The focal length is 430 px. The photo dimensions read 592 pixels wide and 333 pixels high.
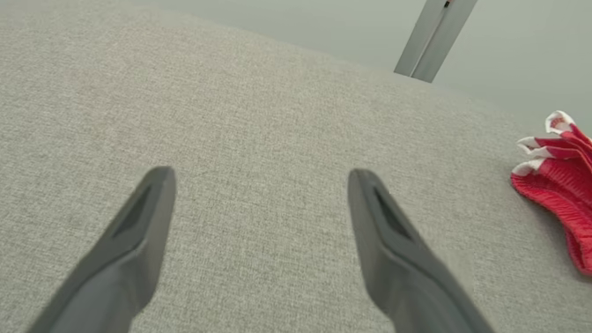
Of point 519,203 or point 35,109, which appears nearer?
point 35,109

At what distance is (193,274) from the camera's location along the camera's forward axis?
204 millimetres

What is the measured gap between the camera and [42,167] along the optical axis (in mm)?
225

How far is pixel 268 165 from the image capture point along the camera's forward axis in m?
0.28

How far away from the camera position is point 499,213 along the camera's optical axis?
30.9 centimetres

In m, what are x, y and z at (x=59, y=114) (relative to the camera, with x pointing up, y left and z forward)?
(0.034, 0.152, 0.261)

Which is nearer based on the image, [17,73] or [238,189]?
[238,189]

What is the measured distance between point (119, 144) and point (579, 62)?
0.81 metres

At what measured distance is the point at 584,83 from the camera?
0.81 m

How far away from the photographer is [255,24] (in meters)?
0.77

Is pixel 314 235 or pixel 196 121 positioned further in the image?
pixel 196 121

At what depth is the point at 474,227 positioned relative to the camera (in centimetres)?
29.1

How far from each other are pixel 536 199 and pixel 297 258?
0.630 feet

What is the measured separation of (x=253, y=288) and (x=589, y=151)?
244mm

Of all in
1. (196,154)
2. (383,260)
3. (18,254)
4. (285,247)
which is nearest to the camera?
(383,260)

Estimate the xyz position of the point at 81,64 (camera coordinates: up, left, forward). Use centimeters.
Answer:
(7.9, 16.4, 31.3)

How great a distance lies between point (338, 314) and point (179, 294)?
0.08 m

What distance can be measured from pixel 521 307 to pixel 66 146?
274 mm

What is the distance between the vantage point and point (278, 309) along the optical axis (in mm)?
205

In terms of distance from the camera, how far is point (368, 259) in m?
0.09

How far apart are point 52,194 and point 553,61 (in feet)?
2.73

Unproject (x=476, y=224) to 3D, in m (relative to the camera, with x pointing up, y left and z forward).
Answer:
(-0.037, -0.116, 0.294)

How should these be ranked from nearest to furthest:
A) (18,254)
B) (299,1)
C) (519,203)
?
1. (18,254)
2. (519,203)
3. (299,1)
